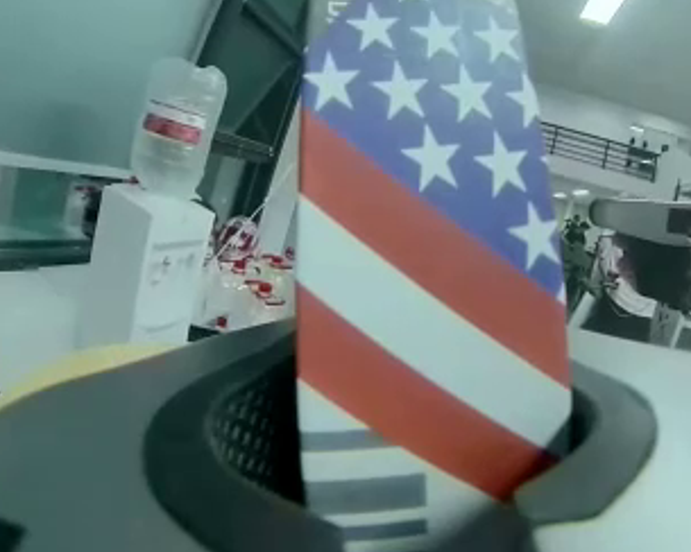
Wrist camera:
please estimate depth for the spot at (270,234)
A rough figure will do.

The camera sees the spot at (270,234) at a depth of 243 centimetres.

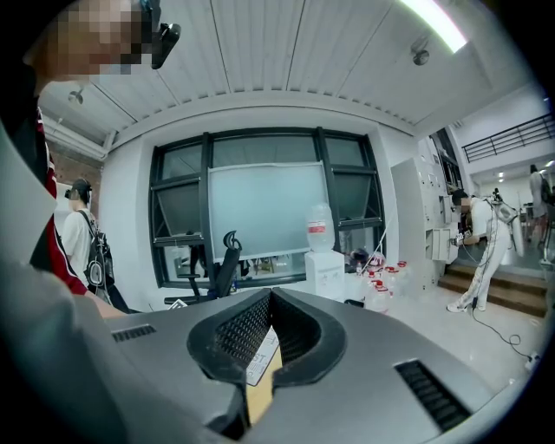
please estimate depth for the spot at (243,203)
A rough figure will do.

The camera sees the spot at (243,203) at a depth of 164 centimetres.

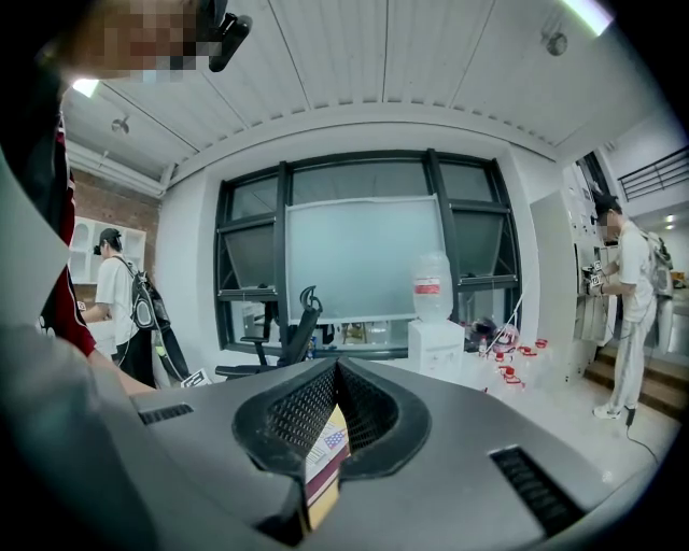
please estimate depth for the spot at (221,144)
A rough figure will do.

The camera sees the spot at (221,144) at a depth of 132 centimetres.

